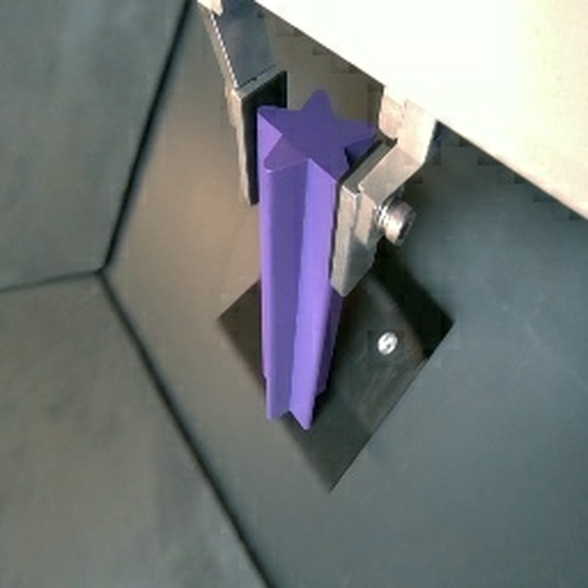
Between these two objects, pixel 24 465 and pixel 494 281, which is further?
pixel 24 465

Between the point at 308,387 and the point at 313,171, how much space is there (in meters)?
0.109

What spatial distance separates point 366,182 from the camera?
102mm

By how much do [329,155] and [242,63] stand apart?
4.1 centimetres

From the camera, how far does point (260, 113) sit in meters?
0.129

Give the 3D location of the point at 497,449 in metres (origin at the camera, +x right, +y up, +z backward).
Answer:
(0.120, -0.067, -0.204)

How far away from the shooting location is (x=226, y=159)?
295 mm

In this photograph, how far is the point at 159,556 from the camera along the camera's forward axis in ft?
1.004

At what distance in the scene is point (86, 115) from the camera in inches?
12.95

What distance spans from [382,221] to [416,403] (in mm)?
152

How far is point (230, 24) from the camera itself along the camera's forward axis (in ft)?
0.400

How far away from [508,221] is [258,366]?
0.547 ft

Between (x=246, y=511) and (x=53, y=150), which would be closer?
(x=246, y=511)

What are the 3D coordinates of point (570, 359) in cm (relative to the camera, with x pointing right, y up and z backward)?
(14.5, -2.5, -18.2)

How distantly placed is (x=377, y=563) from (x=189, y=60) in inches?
13.19

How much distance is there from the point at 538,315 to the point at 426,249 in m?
0.064

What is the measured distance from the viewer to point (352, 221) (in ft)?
0.356

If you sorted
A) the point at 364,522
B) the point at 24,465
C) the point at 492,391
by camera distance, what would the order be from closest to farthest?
the point at 492,391 < the point at 364,522 < the point at 24,465

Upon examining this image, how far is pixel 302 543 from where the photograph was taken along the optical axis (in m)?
0.286

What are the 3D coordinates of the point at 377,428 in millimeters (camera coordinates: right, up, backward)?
(60, -67, -237)

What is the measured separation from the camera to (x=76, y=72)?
1.029 ft

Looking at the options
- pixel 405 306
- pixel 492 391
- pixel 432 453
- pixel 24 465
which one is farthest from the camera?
pixel 24 465

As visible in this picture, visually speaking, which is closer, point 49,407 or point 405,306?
point 405,306
